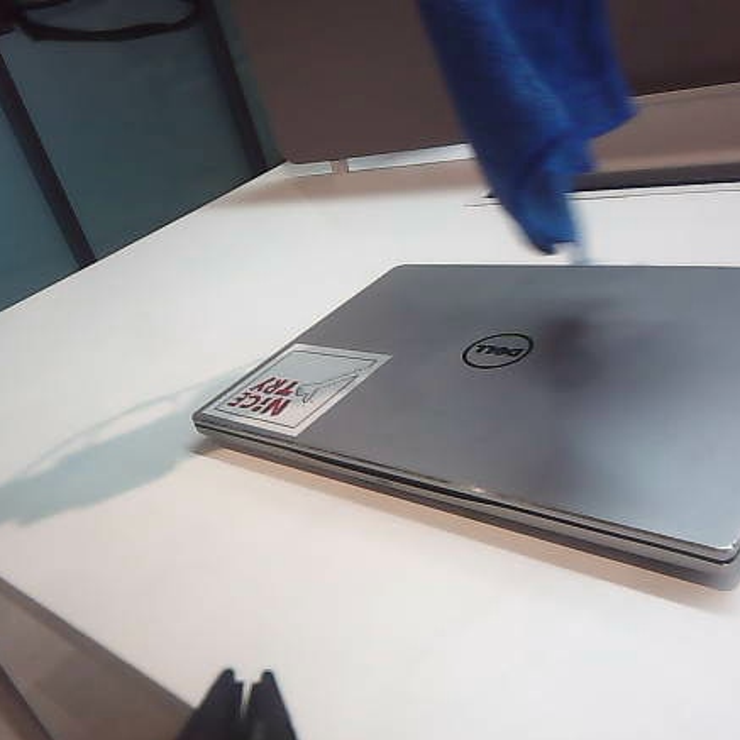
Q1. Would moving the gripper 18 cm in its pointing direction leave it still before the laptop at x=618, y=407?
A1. yes

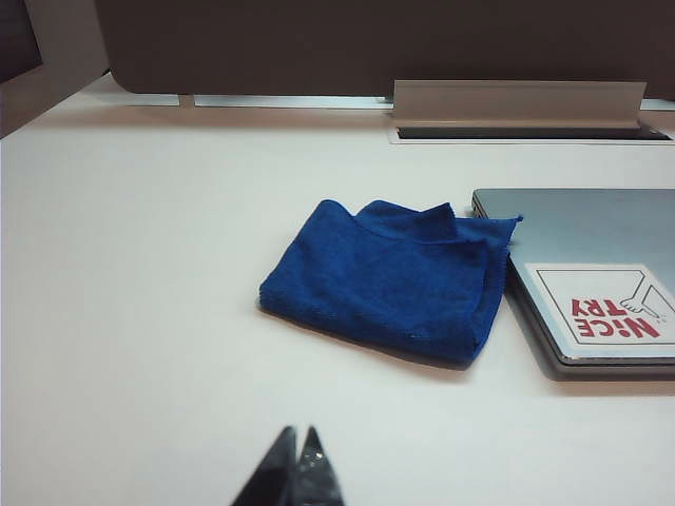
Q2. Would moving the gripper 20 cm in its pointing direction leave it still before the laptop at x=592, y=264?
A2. yes

